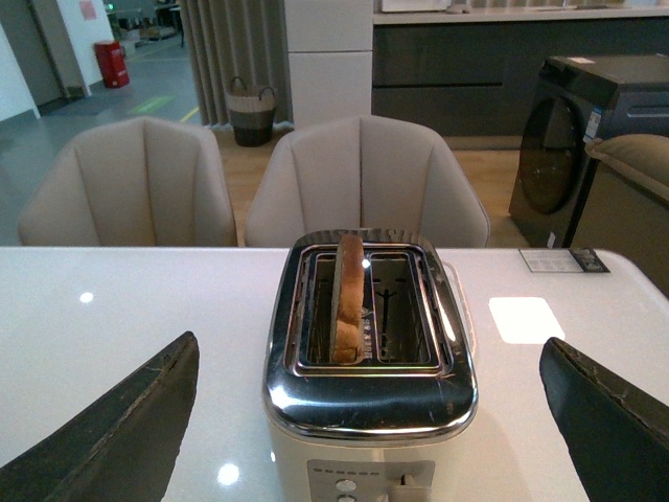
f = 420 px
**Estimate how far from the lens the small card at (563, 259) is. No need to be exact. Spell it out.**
seventy-five centimetres

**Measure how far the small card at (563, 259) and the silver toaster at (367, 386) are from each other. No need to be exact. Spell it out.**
sixty-one centimetres

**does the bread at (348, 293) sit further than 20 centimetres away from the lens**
yes

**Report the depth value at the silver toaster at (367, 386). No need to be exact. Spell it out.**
twenty-eight centimetres

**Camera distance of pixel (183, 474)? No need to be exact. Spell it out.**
forty-three centimetres

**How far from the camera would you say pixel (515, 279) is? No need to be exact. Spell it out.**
seventy centimetres

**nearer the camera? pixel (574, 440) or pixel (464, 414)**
pixel (574, 440)

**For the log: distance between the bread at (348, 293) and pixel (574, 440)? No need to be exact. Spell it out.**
twenty-three centimetres

